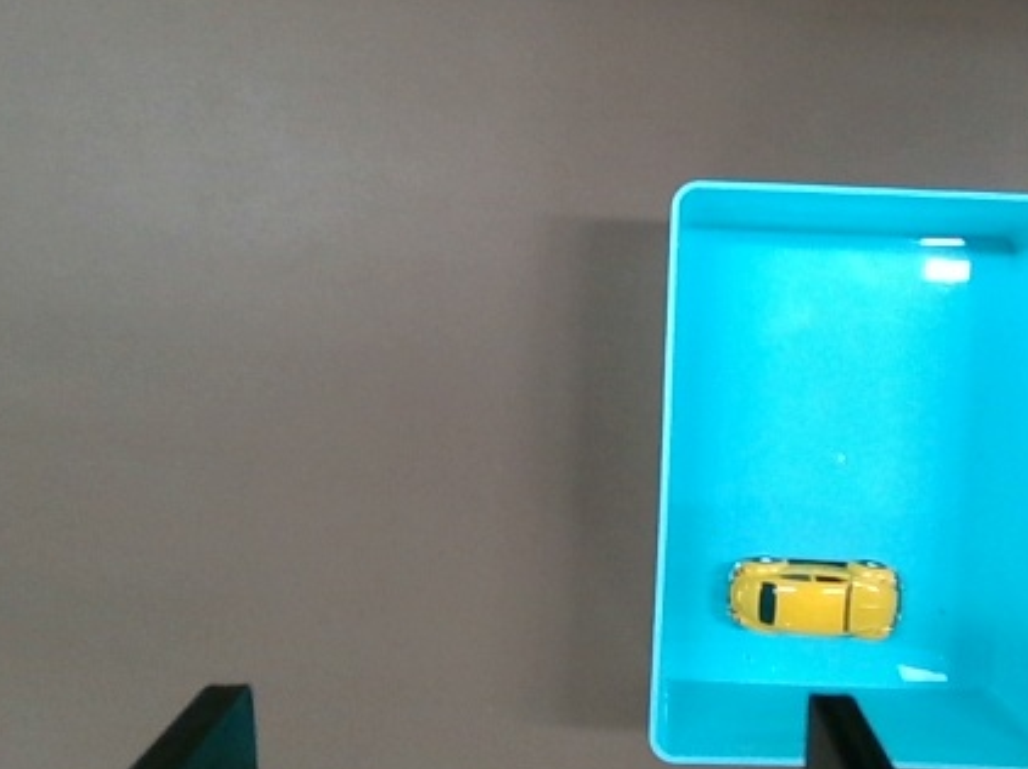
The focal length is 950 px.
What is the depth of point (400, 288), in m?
0.61
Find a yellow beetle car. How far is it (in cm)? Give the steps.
Location: (780, 597)
Endpoints: (729, 596), (899, 600)
Size in pixels = √((899 − 729)² + (600 − 596)²) = 170 px
Actual size ≈ 10.7 cm
Depth = focal length × actual size / size in pixels = 950 × 10.7 / 170 = 59.8 cm
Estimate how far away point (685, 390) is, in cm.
60.7
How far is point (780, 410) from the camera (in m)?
0.61
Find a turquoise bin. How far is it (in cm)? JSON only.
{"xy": [890, 354], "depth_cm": 60.7}
